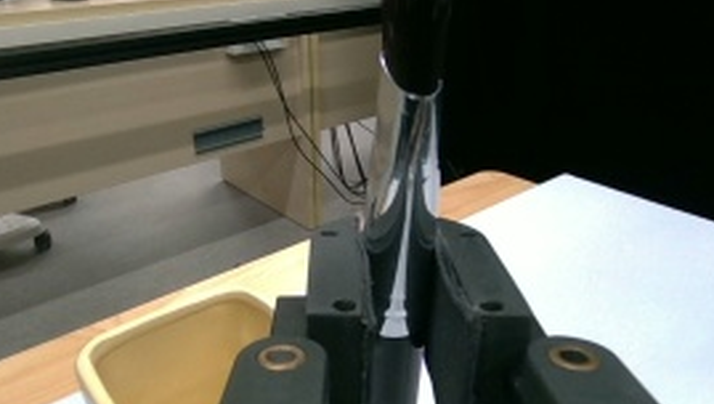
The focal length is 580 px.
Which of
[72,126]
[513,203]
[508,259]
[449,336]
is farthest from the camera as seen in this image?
[72,126]

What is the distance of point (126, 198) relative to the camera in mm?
2130

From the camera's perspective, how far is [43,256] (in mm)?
1733

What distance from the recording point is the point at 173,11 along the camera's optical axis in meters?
1.21

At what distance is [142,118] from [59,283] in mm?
582

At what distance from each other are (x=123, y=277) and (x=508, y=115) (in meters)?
1.19

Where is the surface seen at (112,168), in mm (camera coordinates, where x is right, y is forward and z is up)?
(-603, 1396, 81)

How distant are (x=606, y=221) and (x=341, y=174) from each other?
4.632 feet

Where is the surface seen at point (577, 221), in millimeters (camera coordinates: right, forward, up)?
(213, 564, -20)

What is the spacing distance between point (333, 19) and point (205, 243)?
852 millimetres

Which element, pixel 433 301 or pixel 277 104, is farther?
pixel 277 104

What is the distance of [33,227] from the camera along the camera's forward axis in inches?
66.67

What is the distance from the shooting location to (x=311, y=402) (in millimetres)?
60

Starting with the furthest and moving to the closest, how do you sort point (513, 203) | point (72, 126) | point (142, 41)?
point (72, 126) → point (142, 41) → point (513, 203)

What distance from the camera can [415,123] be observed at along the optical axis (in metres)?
0.09

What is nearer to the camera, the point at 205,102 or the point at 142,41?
the point at 142,41

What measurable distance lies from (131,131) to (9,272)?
2.174ft

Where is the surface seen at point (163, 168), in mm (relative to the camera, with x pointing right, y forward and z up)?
(-507, 1488, 86)

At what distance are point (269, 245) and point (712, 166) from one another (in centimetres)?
118.6

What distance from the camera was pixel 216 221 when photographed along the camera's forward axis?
76.72 inches

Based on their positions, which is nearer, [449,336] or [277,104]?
[449,336]

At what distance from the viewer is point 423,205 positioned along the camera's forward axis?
0.09 meters

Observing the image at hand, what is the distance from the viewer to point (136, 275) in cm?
164.1
